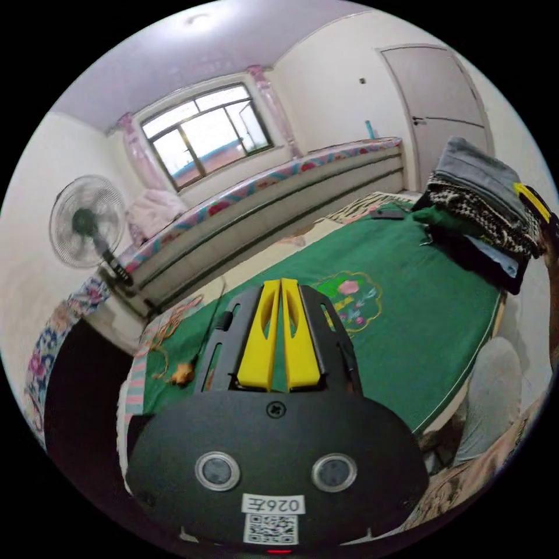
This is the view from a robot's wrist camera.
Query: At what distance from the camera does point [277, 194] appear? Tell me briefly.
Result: I'd estimate 56.3 inches.
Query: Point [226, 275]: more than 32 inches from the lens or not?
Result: yes
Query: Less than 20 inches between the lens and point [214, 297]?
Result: no
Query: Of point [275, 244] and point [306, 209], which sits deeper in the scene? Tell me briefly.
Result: Point [306, 209], by depth.
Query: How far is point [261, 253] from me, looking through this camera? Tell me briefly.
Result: The camera is 43.7 inches from point [261, 253].
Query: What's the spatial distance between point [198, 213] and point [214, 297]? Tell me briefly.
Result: It's about 30.4 inches.
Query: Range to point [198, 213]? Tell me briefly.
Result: Close to 47.3 inches.
